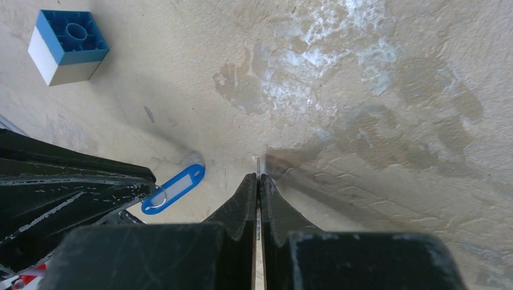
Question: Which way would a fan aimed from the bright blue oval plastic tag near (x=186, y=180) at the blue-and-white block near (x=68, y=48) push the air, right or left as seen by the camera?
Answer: left

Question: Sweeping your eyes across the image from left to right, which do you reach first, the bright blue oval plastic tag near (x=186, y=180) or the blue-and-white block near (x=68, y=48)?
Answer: the blue-and-white block

